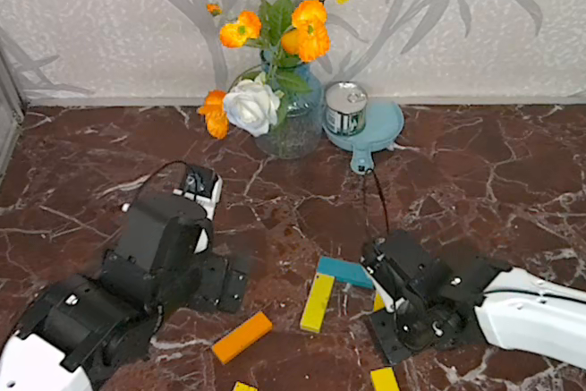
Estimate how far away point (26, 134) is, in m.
1.195
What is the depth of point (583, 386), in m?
0.894
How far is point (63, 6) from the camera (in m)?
1.109
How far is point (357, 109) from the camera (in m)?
1.152
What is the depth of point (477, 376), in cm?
90.2
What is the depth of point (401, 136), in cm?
117.5
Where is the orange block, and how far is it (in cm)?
(255, 329), 94.0 cm
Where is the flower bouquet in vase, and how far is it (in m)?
(278, 100), 0.848 m
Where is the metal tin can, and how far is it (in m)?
(347, 102), 1.163 m
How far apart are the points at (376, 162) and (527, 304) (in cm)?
55.4
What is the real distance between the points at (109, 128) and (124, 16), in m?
0.207
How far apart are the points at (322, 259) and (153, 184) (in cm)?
32.3
